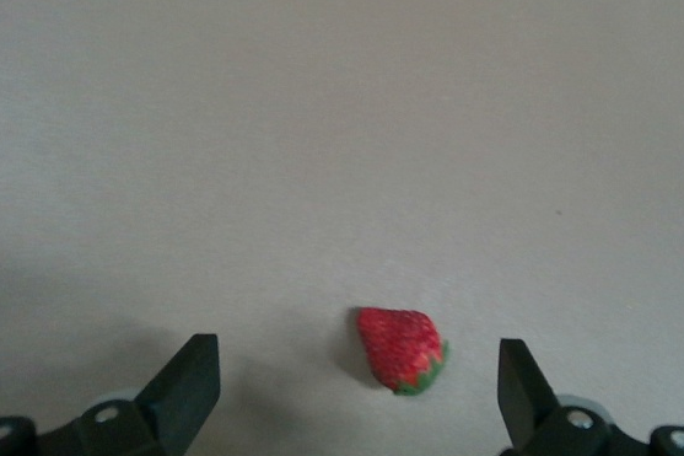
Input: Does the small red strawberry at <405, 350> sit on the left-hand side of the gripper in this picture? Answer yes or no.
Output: no
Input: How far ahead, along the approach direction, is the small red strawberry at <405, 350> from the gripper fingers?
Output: roughly 0.010 meters
